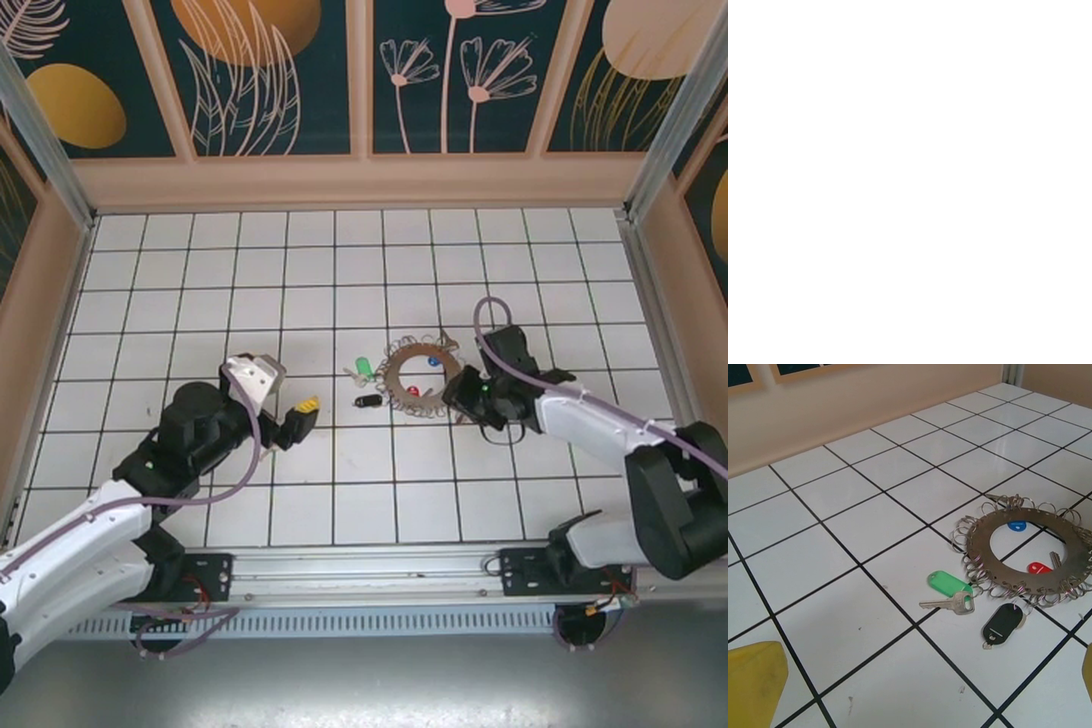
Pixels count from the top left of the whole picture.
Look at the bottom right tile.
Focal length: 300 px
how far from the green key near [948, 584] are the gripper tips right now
roughly 21.6 centimeters

